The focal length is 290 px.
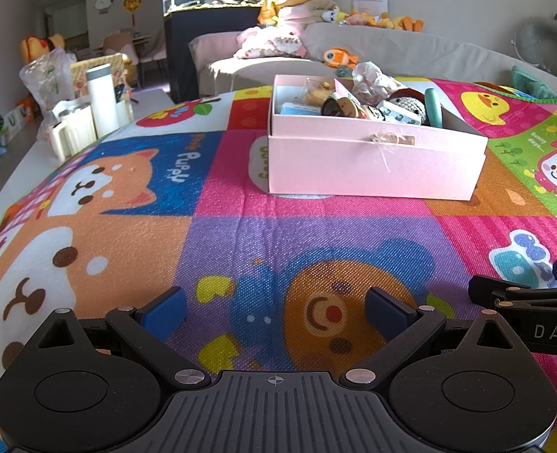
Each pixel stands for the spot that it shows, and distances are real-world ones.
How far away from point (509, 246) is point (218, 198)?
260mm

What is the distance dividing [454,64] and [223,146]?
1152 millimetres

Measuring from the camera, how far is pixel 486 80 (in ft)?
2.630

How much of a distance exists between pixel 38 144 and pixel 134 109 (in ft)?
1.319

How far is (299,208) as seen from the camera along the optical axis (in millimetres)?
231

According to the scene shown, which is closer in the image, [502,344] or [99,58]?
[502,344]

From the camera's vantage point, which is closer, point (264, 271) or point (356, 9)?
point (264, 271)

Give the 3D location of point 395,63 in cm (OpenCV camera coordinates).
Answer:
(57.7, -79.6, 117.8)

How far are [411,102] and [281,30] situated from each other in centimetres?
192.7

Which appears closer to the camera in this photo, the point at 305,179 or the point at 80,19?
the point at 305,179

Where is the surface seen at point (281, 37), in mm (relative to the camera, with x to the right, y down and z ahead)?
(25, -1286, 1672)

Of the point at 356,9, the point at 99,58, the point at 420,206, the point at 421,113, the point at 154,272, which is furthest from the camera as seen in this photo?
the point at 356,9

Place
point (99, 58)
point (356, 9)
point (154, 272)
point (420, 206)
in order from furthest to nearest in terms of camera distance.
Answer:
point (356, 9) → point (99, 58) → point (420, 206) → point (154, 272)

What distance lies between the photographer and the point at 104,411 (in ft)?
0.142

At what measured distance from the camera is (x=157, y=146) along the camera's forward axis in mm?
326

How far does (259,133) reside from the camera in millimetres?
352

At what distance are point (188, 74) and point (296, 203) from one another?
2.230 m

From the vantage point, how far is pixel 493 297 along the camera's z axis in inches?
4.87

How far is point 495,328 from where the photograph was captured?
0.235 ft

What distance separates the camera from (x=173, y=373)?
61 millimetres

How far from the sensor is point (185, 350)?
0.430 feet

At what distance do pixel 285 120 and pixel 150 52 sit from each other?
4.331 m

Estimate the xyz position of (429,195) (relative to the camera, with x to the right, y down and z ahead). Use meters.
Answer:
(0.140, -0.028, 0.242)
